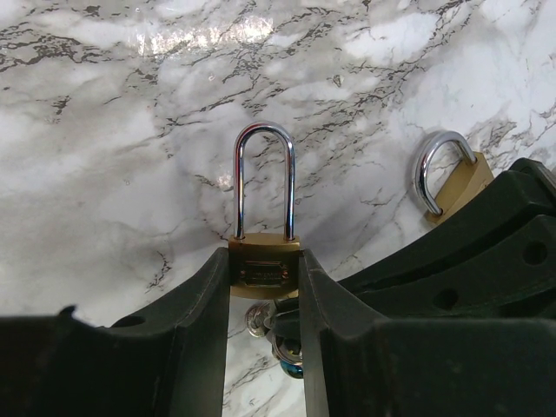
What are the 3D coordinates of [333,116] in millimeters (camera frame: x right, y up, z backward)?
(30, 54, -192)

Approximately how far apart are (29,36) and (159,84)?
0.044 meters

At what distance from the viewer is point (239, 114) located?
16.3cm

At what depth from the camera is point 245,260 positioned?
13.8 cm

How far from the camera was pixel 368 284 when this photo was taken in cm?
14.9

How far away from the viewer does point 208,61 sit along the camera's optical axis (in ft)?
0.487

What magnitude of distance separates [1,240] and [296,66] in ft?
0.487

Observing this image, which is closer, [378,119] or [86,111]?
[86,111]

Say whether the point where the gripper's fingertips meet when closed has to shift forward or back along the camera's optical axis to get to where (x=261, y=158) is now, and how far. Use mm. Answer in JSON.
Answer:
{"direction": "forward", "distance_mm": 27}

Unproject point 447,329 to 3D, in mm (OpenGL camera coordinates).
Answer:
(16, -11, -33)

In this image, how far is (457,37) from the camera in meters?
0.226

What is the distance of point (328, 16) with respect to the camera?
0.172 metres

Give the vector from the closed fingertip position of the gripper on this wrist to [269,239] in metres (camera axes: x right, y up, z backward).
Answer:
(0.002, 0.008, 0.008)

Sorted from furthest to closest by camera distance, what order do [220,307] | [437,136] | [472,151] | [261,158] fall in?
[472,151]
[437,136]
[261,158]
[220,307]

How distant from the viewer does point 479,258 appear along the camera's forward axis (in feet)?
0.403

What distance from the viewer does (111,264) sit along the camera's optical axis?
0.499ft

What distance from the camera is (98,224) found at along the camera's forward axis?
5.69 inches

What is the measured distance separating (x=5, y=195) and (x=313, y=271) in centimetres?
11.7

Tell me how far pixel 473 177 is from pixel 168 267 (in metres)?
0.226

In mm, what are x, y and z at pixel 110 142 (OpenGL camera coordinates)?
(-69, 28, -138)

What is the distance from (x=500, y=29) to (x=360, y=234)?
0.606ft

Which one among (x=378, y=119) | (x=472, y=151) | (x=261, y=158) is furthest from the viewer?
(x=472, y=151)

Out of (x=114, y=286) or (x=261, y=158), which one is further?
(x=261, y=158)

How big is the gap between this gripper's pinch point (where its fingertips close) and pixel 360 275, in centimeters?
4.4

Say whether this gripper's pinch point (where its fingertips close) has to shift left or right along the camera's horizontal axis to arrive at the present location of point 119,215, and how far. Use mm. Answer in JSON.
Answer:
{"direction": "left", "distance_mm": 64}

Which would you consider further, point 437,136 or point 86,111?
point 437,136

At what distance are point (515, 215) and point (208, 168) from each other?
0.127 metres
